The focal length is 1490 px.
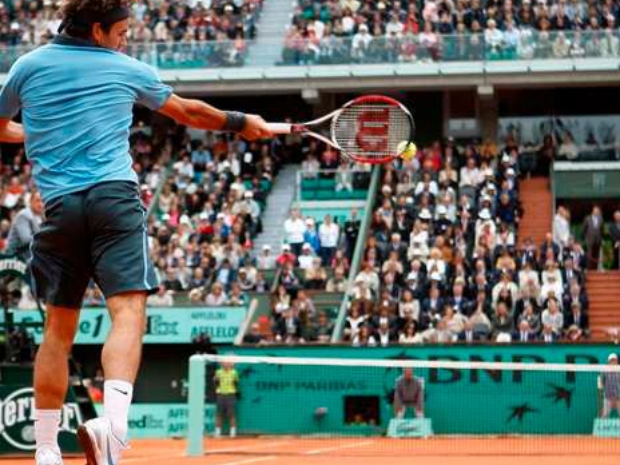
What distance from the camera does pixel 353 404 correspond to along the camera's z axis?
24792mm

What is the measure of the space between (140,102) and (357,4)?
3205cm

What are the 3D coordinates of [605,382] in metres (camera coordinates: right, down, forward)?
(4.70, 2.39, 23.74)

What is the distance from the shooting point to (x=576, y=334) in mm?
27485

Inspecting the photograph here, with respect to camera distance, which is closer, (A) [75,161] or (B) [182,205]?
(A) [75,161]

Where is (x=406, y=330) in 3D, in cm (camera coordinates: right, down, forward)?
(180, 182, 2770)

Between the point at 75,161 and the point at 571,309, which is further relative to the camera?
the point at 571,309

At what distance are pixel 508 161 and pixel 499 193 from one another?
185 centimetres

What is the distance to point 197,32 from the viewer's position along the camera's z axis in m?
39.0

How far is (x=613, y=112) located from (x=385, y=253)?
11283 mm

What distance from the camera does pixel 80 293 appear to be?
660 cm

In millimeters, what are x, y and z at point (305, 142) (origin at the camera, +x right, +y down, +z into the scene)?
(-122, -2345, 38893)

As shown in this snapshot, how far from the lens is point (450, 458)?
60.8ft

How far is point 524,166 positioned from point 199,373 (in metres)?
19.5

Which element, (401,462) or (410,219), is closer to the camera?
(401,462)

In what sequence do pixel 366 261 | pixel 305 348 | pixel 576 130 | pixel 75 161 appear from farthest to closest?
pixel 576 130 > pixel 366 261 > pixel 305 348 > pixel 75 161

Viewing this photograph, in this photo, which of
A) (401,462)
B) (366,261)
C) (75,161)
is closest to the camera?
(75,161)

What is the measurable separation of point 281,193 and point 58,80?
30799mm

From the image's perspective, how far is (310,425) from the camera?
24.9 meters

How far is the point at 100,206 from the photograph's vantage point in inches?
253

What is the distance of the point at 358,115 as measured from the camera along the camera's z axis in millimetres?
10341

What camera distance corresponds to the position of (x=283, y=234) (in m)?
34.6

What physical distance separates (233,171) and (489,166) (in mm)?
6544
